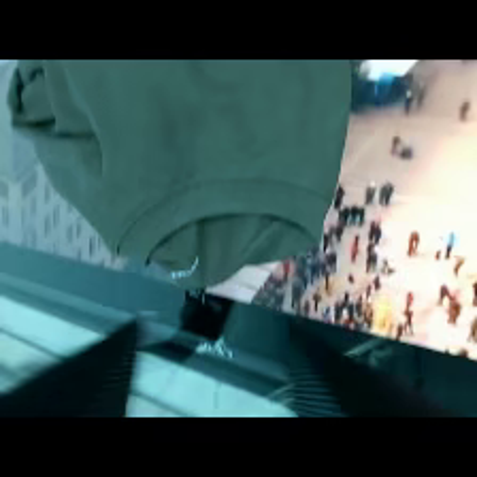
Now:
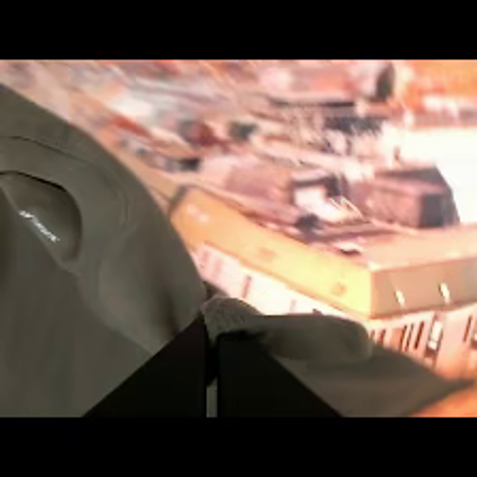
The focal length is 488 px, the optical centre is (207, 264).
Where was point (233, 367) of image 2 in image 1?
on the gripper
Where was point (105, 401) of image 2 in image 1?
on the gripper
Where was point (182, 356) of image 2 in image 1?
on the gripper
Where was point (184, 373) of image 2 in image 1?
on the gripper
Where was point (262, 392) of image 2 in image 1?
on the gripper
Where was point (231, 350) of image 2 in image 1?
on the gripper
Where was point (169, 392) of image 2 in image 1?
on the gripper
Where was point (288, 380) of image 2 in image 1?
on the gripper
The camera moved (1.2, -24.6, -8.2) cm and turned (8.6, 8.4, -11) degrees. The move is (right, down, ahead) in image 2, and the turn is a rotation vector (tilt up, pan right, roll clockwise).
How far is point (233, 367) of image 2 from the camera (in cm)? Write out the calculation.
Same point in image 1: it moves with the camera, so can't triangulate
Depth ≈ 14.9 cm
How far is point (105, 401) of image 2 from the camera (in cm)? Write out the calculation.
Same point in image 1: it moves with the camera, so can't triangulate
Depth ≈ 12.8 cm
